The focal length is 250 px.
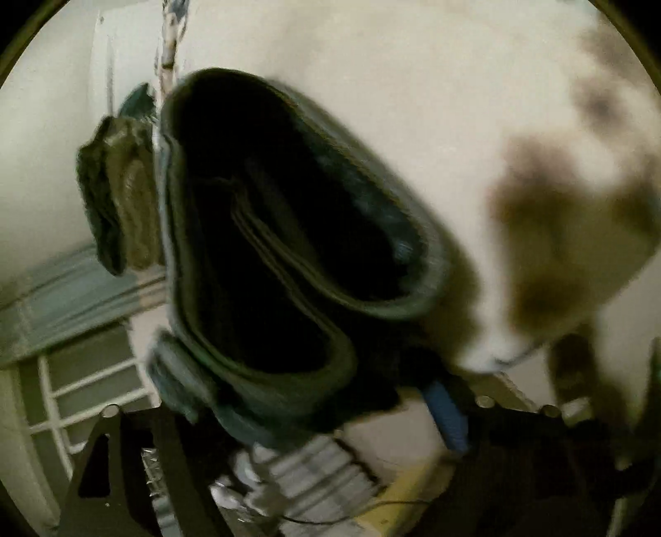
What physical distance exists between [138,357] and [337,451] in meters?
1.76

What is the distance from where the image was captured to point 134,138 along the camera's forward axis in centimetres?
33.4

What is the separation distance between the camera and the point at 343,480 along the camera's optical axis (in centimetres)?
139.7

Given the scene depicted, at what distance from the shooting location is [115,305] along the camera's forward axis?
1595mm

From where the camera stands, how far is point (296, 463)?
1348 mm

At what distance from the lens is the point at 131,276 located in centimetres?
178.1

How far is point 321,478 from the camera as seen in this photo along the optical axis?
53.68 inches

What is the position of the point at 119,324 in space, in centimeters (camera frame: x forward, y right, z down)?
(169.8, -183.6, 39.9)

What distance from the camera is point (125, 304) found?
1.66m

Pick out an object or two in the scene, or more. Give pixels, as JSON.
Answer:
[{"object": "olive garment", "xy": [115, 198]}]

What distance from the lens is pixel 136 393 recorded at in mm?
1505

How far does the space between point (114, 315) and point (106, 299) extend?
181mm

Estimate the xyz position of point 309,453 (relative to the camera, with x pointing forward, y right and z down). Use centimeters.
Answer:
(141.4, -11.6, 115.8)
